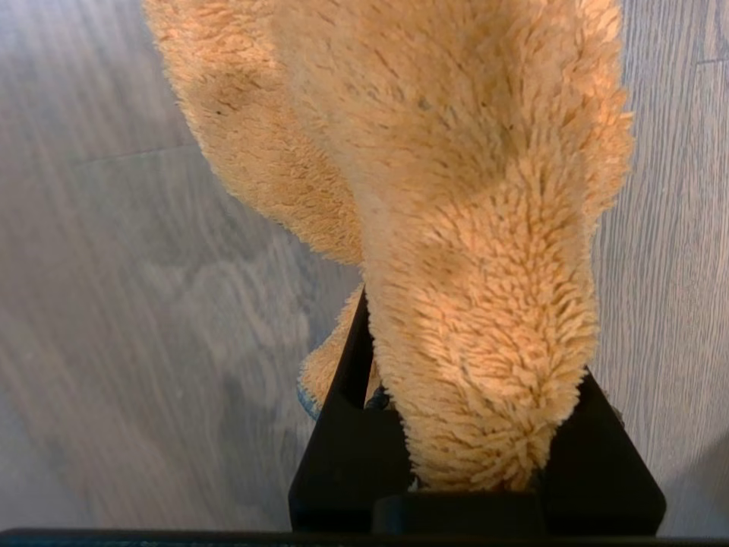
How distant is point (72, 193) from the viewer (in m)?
0.32

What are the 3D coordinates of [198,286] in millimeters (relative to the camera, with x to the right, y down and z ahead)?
(-115, 9, 351)

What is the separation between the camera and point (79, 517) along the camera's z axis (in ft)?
1.46

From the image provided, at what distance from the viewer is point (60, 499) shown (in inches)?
17.16

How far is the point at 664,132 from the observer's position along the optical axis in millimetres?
302

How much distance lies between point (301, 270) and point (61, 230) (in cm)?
15.6

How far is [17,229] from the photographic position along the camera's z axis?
0.33 metres

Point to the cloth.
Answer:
[452,189]

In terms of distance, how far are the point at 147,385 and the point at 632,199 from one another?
38.4 cm

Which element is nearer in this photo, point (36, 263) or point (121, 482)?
point (36, 263)

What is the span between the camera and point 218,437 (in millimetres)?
410

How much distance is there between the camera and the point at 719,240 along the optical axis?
1.103ft

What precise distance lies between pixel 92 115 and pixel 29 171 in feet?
0.18

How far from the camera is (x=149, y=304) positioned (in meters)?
0.36

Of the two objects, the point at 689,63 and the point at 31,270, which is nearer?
the point at 689,63

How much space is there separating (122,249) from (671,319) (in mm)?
413

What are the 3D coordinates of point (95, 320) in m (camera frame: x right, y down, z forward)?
(-0.190, 0.033, 0.361)

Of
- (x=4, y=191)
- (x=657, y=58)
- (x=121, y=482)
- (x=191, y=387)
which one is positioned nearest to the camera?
(x=657, y=58)
